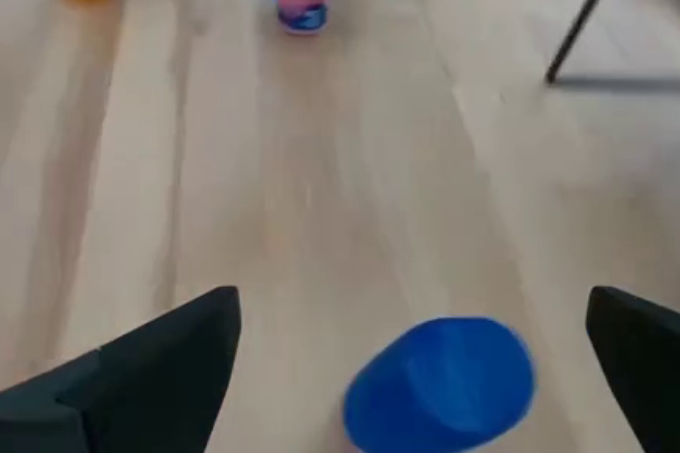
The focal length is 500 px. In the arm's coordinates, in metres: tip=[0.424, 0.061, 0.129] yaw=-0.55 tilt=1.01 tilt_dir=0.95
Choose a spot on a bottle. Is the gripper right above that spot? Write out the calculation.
Bottle: pixel (441, 389)
Spot straight below the gripper: (359, 440)
Error right in the image ≈ 0.019 m
Error up in the image ≈ -0.002 m
Image right, in the arm's axes = (cos(yaw), sin(yaw)) = (cos(-0.55), sin(-0.55)) = (0.853, -0.523)
Image up, in the arm's axes = (-sin(yaw), cos(yaw)) = (0.523, 0.853)
Move = error right * image right + error up * image up = 0.019 * (0.853, -0.523) + (-0.002) * (0.523, 0.853) = (0.015, -0.012) m
Goal = tip + move = (0.424, 0.061) + (0.015, -0.012) = (0.439, 0.049) m
Distance to move = sqrt(0.015^2 + (-0.012)^2) = 0.019 m
Lined up (within 0.02 m)? 0.019 < 0.02, so yes
